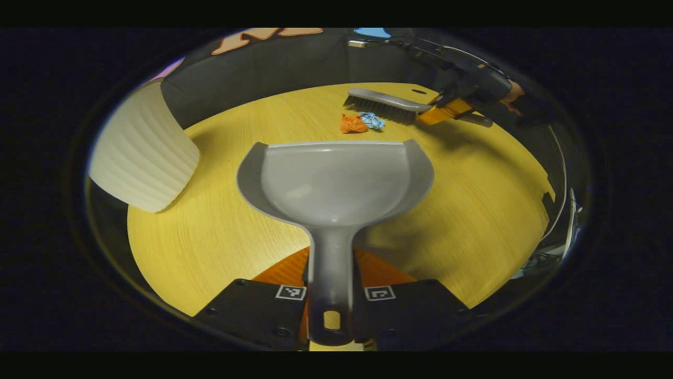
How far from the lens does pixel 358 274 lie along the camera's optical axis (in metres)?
0.089

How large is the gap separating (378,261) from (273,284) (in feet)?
0.233

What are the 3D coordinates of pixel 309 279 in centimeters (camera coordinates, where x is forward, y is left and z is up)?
(8.5, 1.6, -6.1)

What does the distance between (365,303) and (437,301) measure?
0.114ft

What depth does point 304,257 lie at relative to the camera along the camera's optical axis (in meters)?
0.111

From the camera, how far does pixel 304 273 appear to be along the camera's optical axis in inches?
3.53

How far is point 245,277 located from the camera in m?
0.127

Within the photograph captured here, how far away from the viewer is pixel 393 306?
0.052 metres

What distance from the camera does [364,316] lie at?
48 millimetres

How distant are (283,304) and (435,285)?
0.246 feet

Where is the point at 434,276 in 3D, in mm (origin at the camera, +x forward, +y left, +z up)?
(117, -92, -93)

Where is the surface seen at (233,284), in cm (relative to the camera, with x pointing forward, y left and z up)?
(6.1, 5.4, -5.6)

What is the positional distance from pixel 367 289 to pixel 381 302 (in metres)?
0.012

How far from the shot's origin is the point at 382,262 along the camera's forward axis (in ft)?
0.330

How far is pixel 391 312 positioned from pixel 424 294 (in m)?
0.021

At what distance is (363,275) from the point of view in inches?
3.46

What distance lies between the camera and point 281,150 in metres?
0.192
